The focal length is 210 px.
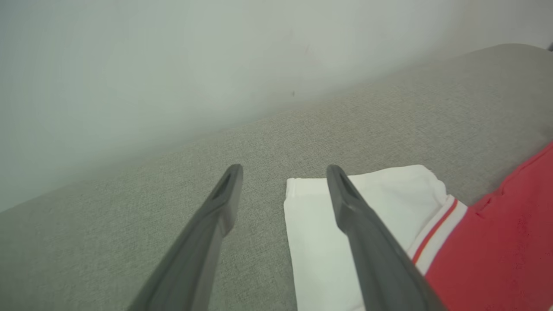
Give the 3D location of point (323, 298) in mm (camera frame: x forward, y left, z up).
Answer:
(149, -34, -97)

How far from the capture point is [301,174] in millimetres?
216

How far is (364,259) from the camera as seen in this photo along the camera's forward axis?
6.8 centimetres

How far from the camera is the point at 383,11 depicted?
1.320 feet

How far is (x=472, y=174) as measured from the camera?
8.44 inches

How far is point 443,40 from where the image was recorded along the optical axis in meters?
0.512

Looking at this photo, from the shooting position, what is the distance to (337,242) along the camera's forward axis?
0.169 meters

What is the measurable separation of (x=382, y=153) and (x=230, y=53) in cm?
28.0

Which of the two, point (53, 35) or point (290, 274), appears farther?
point (53, 35)

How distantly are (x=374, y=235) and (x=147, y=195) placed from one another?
0.691ft

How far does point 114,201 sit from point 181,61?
0.228 m

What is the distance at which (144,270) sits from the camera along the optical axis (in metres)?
0.159

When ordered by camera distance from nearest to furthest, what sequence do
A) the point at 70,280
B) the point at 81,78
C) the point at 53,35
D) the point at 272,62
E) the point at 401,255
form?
the point at 401,255 < the point at 70,280 < the point at 53,35 < the point at 81,78 < the point at 272,62

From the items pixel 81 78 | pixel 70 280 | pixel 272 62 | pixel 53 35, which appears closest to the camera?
pixel 70 280

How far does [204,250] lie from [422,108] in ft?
1.114

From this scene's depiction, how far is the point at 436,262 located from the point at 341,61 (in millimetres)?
419

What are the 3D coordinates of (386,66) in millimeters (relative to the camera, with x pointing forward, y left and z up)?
(513, -275, 243)

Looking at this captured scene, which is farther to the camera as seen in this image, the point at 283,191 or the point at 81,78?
the point at 81,78

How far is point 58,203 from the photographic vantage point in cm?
20.7

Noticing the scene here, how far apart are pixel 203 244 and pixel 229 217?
0.020 meters

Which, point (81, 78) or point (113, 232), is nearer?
point (113, 232)

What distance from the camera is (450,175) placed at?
0.701 ft

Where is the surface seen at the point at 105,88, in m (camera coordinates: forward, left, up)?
(0.299, 0.251, 0.112)
